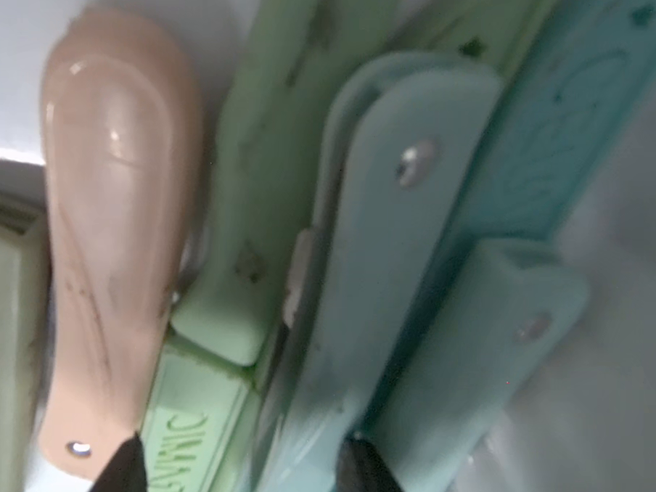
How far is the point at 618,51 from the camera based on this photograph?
73 millimetres

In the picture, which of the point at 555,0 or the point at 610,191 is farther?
the point at 610,191

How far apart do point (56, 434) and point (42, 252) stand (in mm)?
42

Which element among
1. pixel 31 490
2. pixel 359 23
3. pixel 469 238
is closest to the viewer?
pixel 359 23

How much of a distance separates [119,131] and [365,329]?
0.05m

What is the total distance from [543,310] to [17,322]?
3.44 inches

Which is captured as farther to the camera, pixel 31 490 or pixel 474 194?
pixel 31 490

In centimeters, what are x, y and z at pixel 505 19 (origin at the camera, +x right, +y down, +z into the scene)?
(2.3, -2.8, 6.7)

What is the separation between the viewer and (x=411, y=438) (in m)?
0.10

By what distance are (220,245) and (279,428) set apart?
0.03 metres

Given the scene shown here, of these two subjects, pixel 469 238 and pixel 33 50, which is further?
pixel 469 238

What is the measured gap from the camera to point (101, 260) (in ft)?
0.24

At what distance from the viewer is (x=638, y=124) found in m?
0.09

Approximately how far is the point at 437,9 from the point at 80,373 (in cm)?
8.2

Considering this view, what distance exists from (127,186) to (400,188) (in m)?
0.04

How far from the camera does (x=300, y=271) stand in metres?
0.08

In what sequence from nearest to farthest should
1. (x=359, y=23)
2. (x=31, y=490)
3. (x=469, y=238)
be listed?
(x=359, y=23) < (x=469, y=238) < (x=31, y=490)

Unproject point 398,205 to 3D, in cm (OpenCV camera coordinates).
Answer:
(0.9, -0.6, 6.9)

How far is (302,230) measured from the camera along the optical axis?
7.6 centimetres

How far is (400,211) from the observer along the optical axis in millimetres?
70

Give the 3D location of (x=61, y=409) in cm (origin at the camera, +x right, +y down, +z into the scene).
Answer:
(-5.3, 3.0, 9.3)

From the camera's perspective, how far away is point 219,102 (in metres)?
0.07

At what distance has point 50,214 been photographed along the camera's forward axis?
0.07 metres
